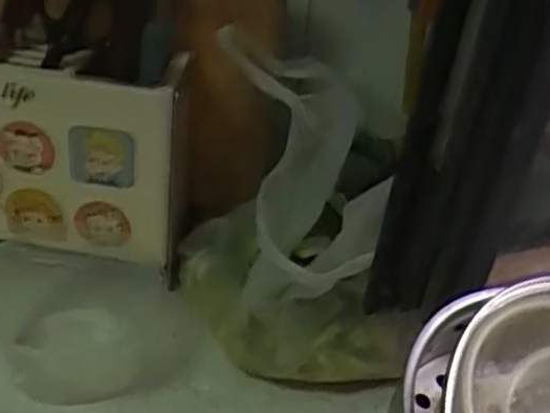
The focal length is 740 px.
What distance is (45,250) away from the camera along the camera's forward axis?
765 mm

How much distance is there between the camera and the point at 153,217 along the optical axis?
0.72m

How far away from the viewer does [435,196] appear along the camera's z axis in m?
0.54

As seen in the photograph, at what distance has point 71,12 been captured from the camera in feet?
2.03

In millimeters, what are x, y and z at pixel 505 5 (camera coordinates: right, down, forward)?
(141, -123, 461)

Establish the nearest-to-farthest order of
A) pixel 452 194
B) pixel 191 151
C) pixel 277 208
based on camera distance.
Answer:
1. pixel 452 194
2. pixel 277 208
3. pixel 191 151

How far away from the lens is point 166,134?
2.215 ft

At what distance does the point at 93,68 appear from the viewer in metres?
0.67

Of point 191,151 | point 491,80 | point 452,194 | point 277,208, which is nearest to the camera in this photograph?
point 491,80

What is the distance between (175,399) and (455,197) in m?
0.32

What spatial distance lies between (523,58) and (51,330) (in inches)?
19.90

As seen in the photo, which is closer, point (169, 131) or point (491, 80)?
point (491, 80)

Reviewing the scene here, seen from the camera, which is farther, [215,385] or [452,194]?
[215,385]

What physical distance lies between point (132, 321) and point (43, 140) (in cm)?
19.6

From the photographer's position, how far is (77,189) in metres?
0.71

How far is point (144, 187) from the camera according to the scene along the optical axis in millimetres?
695

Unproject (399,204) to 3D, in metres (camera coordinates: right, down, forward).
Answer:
(0.094, -0.001, 0.566)

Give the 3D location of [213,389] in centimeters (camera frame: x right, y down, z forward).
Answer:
(-5.8, 17.0, 69.0)

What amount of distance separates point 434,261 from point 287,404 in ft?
0.70

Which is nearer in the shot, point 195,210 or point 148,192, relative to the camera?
point 148,192

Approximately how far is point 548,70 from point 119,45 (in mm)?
382

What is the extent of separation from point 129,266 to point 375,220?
11.60 inches

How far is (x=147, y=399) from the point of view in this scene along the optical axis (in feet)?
2.20
